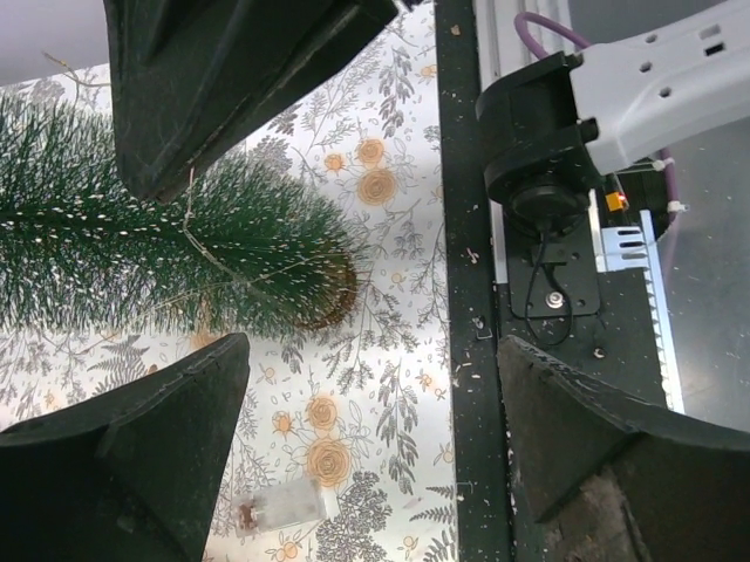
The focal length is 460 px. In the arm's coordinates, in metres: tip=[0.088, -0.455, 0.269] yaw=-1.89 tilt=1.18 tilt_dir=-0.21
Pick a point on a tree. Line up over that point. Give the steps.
Tree: at (253, 254)
Going straight down, the gripper lands at: (446, 397)
Gap right in the picture: about -0.085 m
Gap up in the picture: about 0.065 m
Picture right, in the arm's axes = (cos(yaw), sin(yaw)) = (cos(-1.89), sin(-1.89)) = (-0.314, -0.949)
Picture up, in the arm's axes = (-sin(yaw), cos(yaw)) = (0.949, -0.314)
Move = gap right * picture right + gap up * picture up = -0.085 * (-0.314, -0.949) + 0.065 * (0.949, -0.314) = (0.088, 0.060) m
New position = tip + move = (0.088, -0.455) + (0.088, 0.060) = (0.176, -0.395) m
Length of the move = sqrt(0.088^2 + 0.060^2) = 0.107 m
Already lined up (within 0.02 m)? 0.107 >= 0.02, so no
